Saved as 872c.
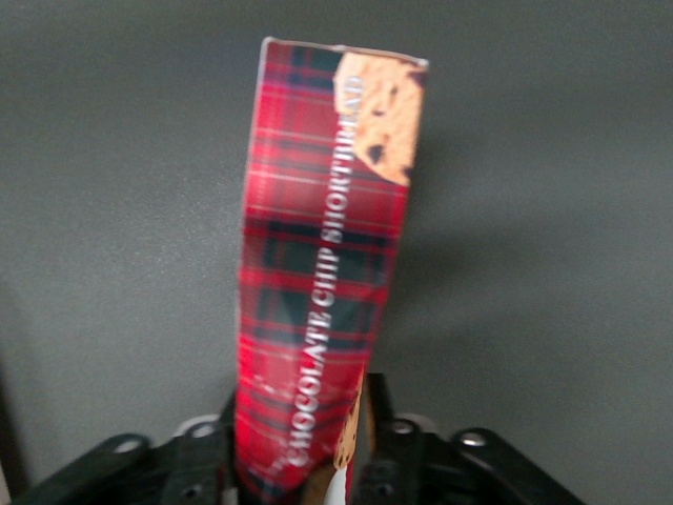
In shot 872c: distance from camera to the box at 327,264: 8.8 centimetres
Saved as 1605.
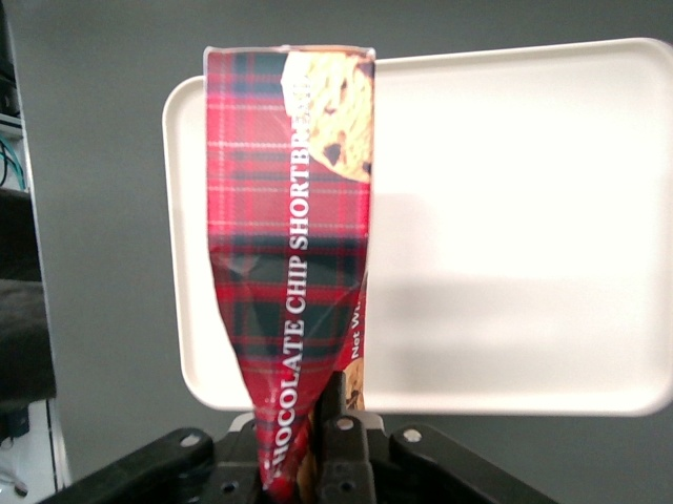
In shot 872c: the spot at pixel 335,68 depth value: 8.5 centimetres
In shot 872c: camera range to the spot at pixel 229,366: 16.2 centimetres
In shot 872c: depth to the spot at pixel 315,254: 8.7 centimetres
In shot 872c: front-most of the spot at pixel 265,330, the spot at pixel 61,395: the spot at pixel 265,330
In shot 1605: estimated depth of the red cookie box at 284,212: 8.4 centimetres
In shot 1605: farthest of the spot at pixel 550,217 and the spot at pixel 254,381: the spot at pixel 550,217
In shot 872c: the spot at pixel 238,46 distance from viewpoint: 15.5 centimetres
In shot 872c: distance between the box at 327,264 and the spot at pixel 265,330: 2.0 centimetres
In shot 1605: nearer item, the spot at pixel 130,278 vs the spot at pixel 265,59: the spot at pixel 265,59
